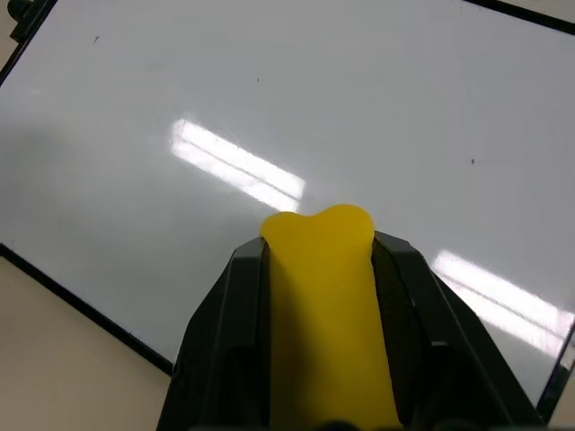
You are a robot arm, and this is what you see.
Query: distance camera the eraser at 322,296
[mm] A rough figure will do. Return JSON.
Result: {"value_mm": 87}
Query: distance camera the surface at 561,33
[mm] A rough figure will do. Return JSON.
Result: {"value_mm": 145}
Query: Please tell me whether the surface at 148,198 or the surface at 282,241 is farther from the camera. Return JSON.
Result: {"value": "surface at 148,198"}
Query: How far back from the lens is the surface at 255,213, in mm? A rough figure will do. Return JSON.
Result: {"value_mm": 148}
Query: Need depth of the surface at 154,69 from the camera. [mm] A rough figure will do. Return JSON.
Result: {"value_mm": 170}
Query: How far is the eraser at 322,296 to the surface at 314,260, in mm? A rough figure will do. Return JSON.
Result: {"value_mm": 9}
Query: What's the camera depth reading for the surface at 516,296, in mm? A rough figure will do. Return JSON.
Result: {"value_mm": 125}
